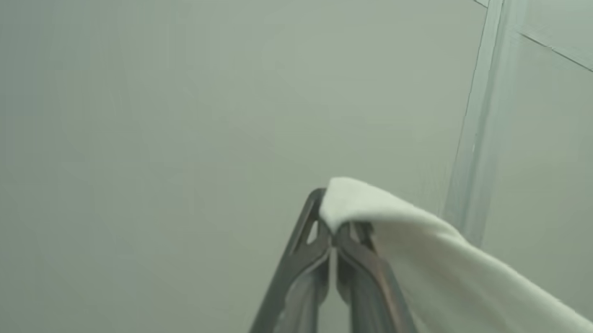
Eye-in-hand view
- The pale wall seen at x=75, y=147 closer than 0.25 metres to the lens? Reply YES or NO.
- NO.
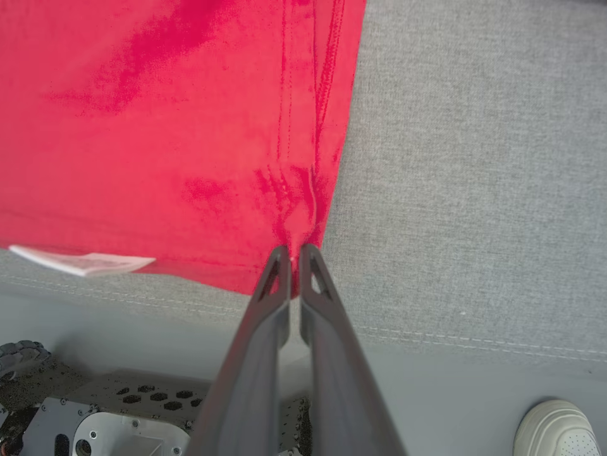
- Pixel x=390, y=344 closer than 0.097 metres to the lens? Reply YES or NO.
- NO.
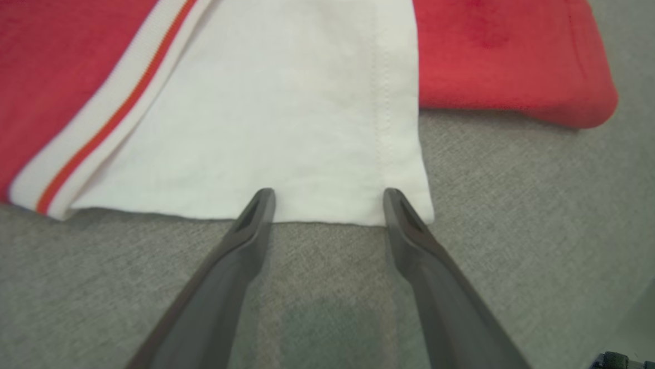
- The white panel seen at x=277, y=112 closer than 0.14 metres to the lens? Reply YES or NO.
- YES.
